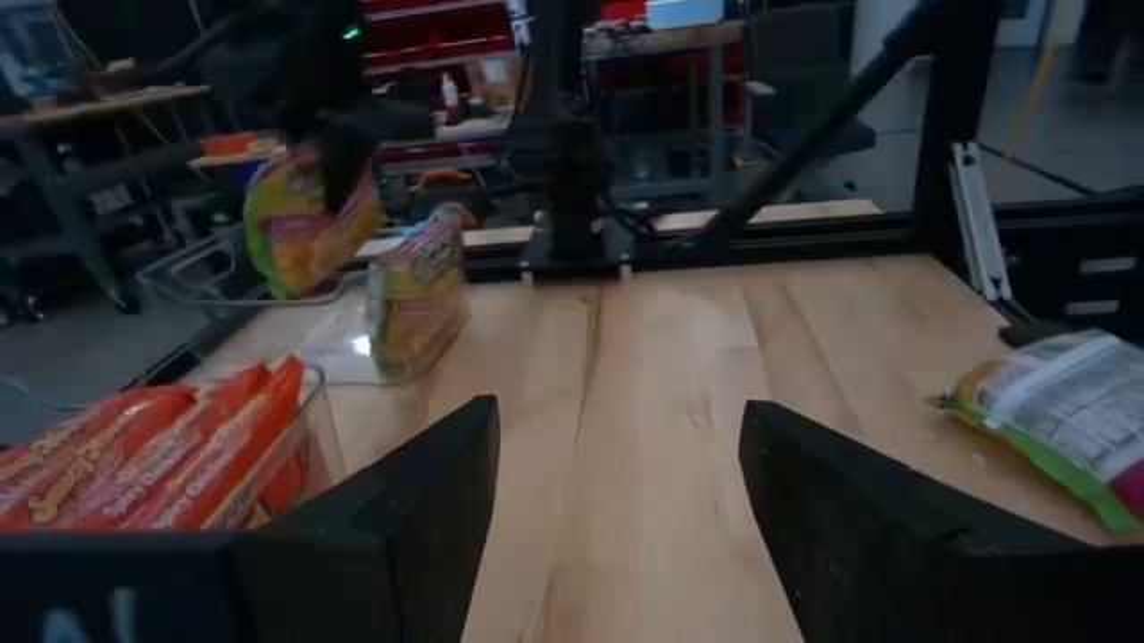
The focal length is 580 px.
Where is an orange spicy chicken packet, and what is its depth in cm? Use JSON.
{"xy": [211, 490], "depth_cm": 22.2}
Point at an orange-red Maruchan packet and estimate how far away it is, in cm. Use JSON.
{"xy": [45, 502], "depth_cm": 23.9}
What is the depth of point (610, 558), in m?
0.308
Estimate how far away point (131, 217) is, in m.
3.321
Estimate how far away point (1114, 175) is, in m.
2.869
